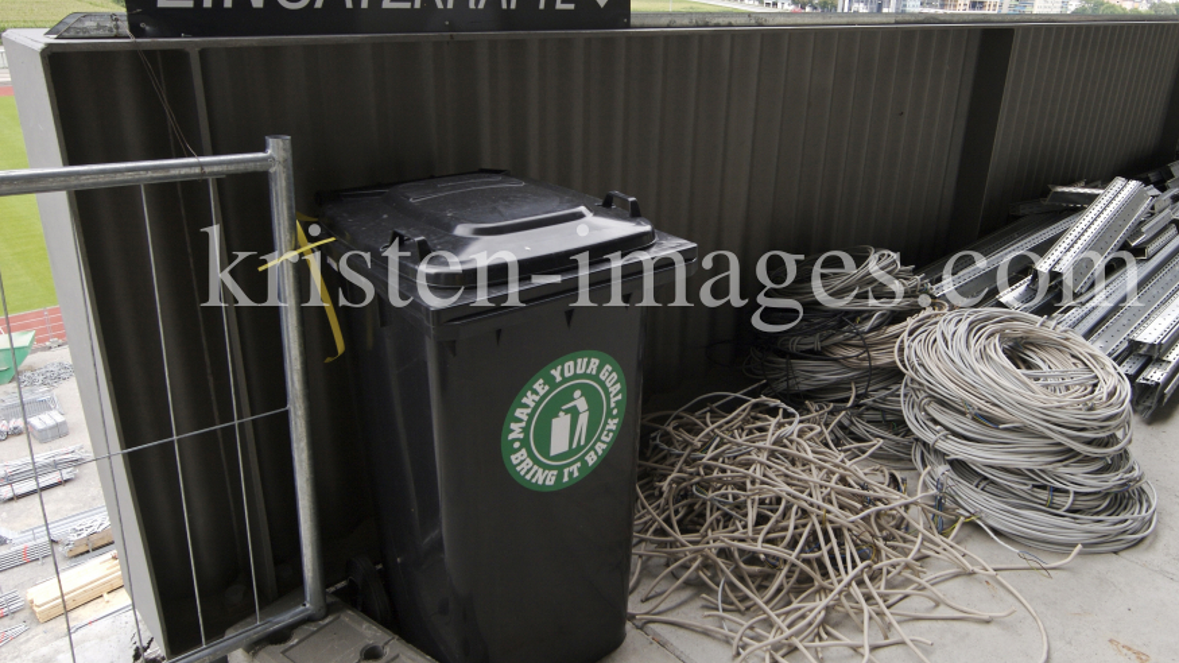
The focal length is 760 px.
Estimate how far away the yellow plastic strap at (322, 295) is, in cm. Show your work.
Endpoints: (298, 215), (339, 355)
Actual size ≈ 35.2 cm
Apparent size = sqrt((339 - 298)^2 + (355 - 215)^2) = 146 px
Distance = focal length * actual size / apparent size = 760 * 35.2 / 146 = 183.2 cm
